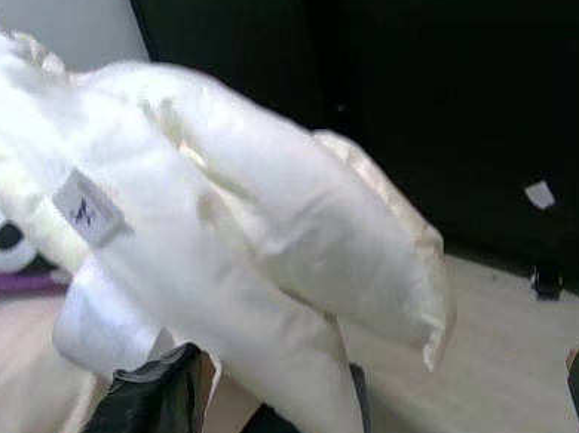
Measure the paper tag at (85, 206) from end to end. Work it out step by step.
Physical size: about 4.1 cm
Endpoints: (64, 183), (110, 234)
Size in the image = sqrt((110 - 64)^2 + (234 - 183)^2) = 69 px
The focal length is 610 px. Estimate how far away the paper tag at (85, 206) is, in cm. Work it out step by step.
Distance from the camera = focal length * physical size / size in the image = 610 * 4.1 / 69 = 36.2 cm
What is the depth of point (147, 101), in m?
0.413
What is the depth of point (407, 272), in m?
0.425
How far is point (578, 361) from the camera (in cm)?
10.0
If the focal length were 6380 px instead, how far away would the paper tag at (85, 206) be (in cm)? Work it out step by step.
Distance from the camera = focal length * physical size / size in the image = 6380 * 4.1 / 69 = 379.1 cm
